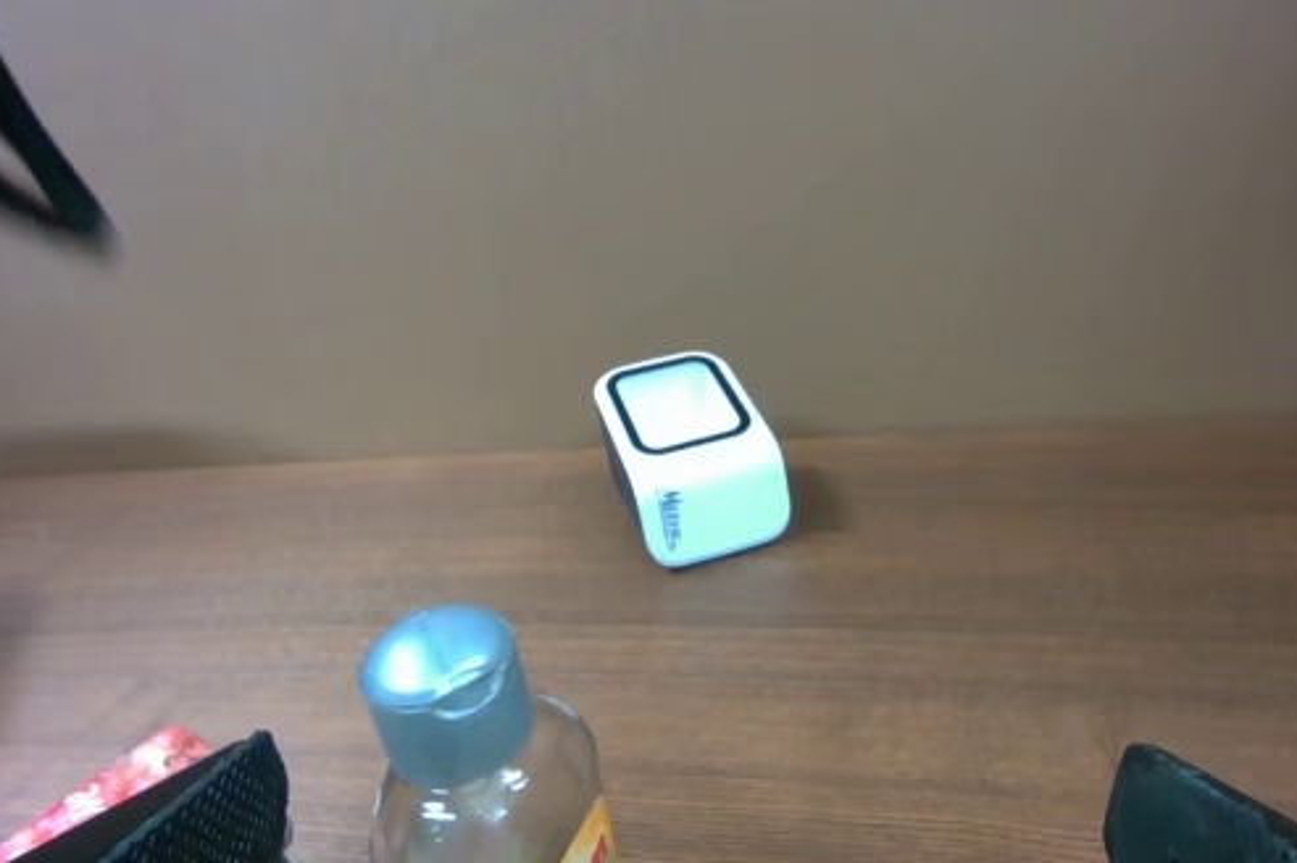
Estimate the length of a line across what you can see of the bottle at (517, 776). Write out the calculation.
True size ~ 4.8 cm
Opposite edges: (383, 785), (598, 772)
Apparent size = sqrt((598 - 383)**2 + (785 - 772)**2) = 215 px
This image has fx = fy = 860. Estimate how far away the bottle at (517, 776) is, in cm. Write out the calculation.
Depth = focal length * true size / apparent size = 860 * 4.8 / 215 = 19.2 cm
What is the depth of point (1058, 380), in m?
0.583
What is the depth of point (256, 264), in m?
0.650
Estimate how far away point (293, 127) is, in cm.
59.4
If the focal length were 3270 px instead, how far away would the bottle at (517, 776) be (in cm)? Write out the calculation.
Depth = focal length * true size / apparent size = 3270 * 4.8 / 215 = 73.0 cm
